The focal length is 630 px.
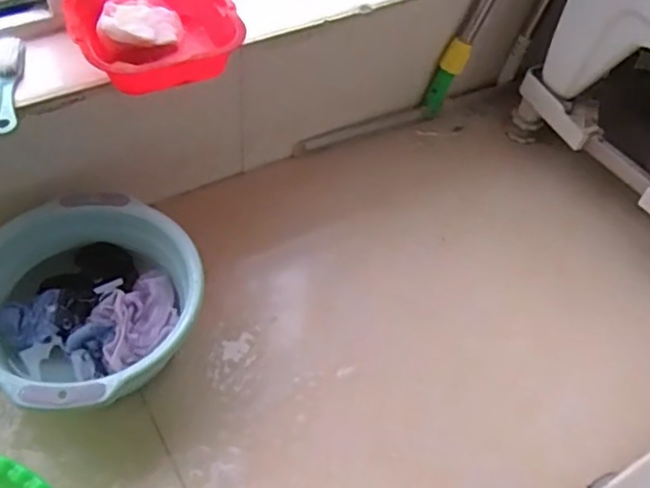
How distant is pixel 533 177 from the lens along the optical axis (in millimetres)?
1070

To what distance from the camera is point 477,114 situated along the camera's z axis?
1.120 metres

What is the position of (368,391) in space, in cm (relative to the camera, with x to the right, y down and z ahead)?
(5.4, 18.4, 78.1)

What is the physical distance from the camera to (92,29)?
0.734m

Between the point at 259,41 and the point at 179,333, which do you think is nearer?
the point at 179,333

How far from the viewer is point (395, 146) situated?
3.578ft

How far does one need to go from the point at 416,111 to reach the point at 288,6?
279mm

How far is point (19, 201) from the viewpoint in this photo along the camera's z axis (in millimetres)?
860

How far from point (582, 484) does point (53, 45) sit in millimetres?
858

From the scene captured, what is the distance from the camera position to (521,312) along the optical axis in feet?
2.867

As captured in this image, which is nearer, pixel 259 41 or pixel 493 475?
pixel 493 475

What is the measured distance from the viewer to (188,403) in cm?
75.2

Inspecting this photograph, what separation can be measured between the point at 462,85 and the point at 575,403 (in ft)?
1.885

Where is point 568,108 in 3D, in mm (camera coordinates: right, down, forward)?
(369, -204, 982)

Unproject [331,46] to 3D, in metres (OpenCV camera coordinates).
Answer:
(0.009, -0.276, 0.905)

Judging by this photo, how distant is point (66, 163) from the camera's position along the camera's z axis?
86.4cm

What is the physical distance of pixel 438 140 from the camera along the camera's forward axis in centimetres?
110.2

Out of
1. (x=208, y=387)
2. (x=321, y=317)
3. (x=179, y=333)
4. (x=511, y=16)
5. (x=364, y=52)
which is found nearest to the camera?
(x=179, y=333)

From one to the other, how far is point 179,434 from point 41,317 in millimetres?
219

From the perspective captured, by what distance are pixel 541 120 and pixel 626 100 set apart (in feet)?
0.860

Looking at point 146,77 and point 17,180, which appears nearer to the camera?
point 146,77

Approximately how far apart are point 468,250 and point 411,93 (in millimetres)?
287

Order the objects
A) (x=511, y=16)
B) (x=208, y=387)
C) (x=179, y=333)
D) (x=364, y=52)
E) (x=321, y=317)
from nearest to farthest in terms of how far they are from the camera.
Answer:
1. (x=179, y=333)
2. (x=208, y=387)
3. (x=321, y=317)
4. (x=364, y=52)
5. (x=511, y=16)
